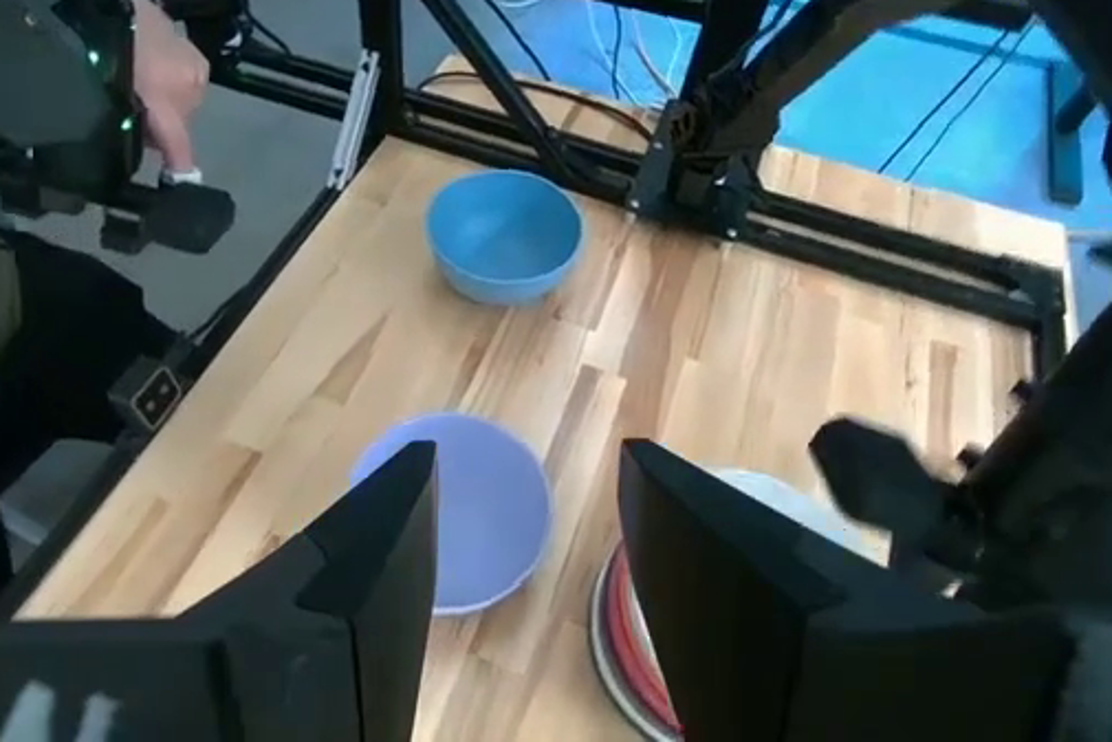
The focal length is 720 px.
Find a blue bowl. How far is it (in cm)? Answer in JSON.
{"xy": [503, 216], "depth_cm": 73.2}
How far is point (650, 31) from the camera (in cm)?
233.0
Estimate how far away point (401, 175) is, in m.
0.822
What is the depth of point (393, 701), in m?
0.075
